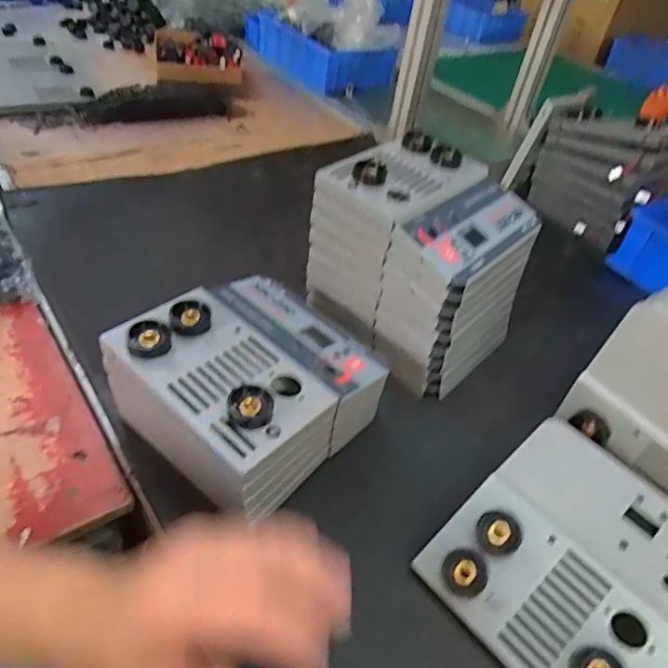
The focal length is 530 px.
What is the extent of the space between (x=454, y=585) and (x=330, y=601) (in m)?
0.158

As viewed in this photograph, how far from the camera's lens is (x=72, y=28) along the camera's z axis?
4.218 feet

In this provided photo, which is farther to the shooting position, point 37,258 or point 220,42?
point 220,42

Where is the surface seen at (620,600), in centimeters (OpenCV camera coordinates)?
(18.6, 17.4, 34.7)

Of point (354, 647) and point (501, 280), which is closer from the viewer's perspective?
point (354, 647)

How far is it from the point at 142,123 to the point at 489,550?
2.944 ft

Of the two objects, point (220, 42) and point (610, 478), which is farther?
point (220, 42)

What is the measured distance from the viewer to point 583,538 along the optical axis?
372mm

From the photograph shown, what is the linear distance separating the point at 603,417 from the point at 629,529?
0.089m

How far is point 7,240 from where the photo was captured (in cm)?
60.3

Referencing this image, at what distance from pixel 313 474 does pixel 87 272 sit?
1.578ft

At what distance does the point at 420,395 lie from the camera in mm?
514

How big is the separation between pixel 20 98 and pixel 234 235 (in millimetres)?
770

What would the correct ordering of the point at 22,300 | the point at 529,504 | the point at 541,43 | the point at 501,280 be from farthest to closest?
the point at 541,43 > the point at 22,300 > the point at 501,280 > the point at 529,504

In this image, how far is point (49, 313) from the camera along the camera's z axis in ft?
1.815

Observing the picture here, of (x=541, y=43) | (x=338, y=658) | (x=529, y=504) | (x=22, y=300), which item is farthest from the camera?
(x=541, y=43)

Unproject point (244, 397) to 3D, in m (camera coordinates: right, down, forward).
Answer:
(-0.060, 0.042, 0.355)

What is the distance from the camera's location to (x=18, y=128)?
34.49 inches

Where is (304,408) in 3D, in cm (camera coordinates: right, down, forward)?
(-2.0, 5.1, 36.6)

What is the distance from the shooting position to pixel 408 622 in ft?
1.187

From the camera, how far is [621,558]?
0.365 meters

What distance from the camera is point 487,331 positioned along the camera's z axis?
0.549m

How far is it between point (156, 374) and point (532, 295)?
56.3cm
